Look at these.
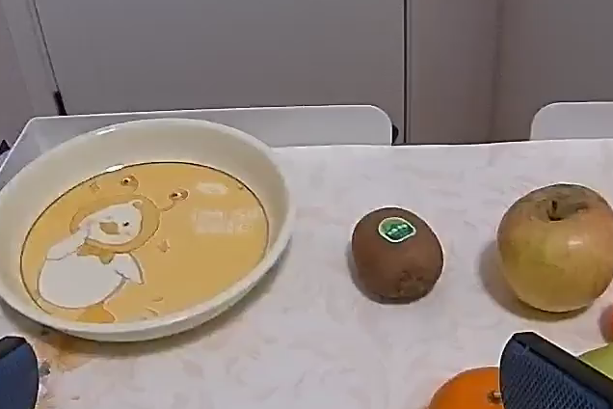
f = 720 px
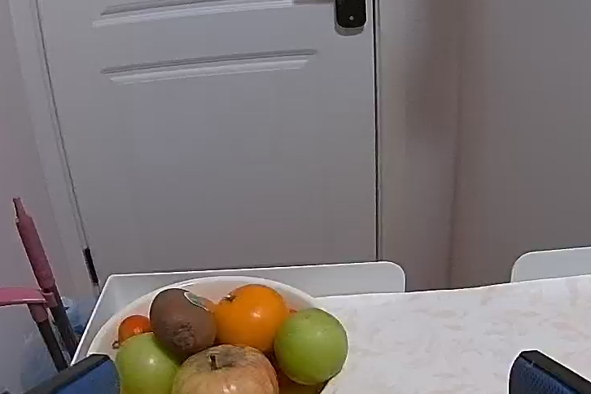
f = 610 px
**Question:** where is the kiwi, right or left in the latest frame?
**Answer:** left

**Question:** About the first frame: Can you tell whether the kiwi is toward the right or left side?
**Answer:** right

